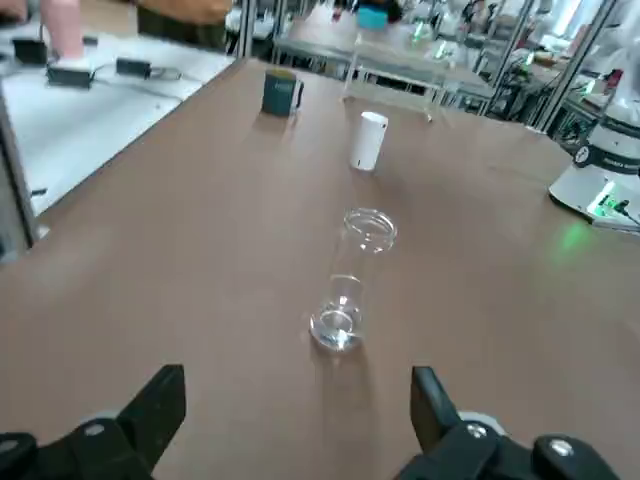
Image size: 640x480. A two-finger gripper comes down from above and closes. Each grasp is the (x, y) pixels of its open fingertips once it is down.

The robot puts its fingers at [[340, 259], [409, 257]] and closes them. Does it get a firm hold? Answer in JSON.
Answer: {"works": false, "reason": "slips"}

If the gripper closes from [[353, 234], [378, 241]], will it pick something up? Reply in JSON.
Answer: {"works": false, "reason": "too_narrow"}

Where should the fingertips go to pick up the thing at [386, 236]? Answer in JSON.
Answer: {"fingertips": [[338, 218], [395, 263]]}

